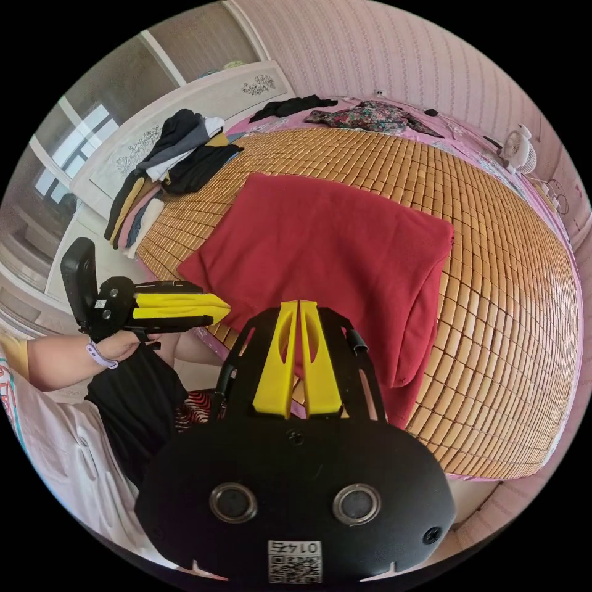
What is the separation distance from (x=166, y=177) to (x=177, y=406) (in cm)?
84.6

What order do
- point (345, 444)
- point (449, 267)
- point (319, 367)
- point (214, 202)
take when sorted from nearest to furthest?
point (345, 444), point (319, 367), point (449, 267), point (214, 202)

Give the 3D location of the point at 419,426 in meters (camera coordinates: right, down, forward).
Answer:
(0.184, 0.186, 0.180)

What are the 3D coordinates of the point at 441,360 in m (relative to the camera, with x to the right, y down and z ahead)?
(0.224, 0.090, 0.201)

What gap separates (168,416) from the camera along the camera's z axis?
0.27 m

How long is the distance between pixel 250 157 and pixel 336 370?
0.82 meters

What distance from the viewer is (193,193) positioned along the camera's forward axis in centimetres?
57.9

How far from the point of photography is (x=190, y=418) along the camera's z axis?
327 millimetres

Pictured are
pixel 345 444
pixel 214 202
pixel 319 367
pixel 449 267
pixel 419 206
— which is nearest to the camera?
pixel 345 444

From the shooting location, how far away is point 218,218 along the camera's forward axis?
43.6cm

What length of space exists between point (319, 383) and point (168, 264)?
0.57m

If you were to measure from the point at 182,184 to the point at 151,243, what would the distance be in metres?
0.28

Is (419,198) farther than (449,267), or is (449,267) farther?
(419,198)

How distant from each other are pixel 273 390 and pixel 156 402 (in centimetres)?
39.1

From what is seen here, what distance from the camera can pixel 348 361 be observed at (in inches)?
2.93

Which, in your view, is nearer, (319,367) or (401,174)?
(319,367)

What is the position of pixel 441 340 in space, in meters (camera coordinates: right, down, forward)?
(0.227, 0.060, 0.210)

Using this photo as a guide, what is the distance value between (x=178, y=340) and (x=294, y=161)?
67.7 centimetres

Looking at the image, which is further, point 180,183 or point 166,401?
point 180,183

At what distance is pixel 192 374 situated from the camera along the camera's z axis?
0.96m

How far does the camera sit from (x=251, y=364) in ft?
0.24

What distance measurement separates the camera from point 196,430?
4.4cm

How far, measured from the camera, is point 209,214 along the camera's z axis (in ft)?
1.51
